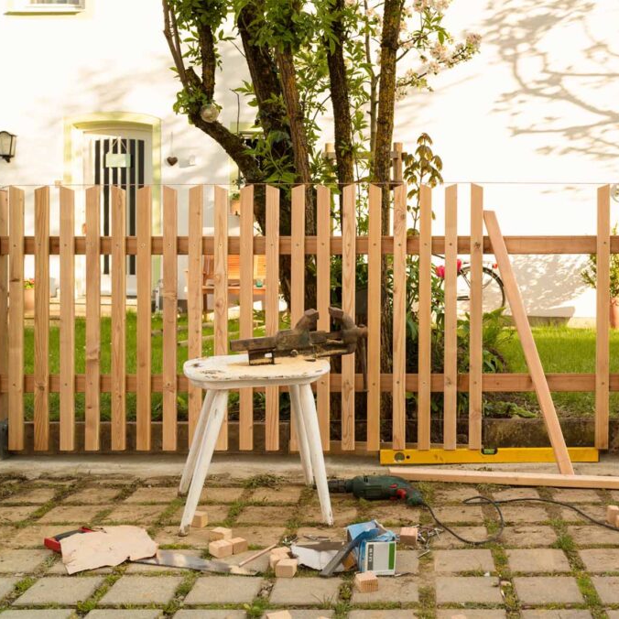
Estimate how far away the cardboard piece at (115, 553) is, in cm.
370.7
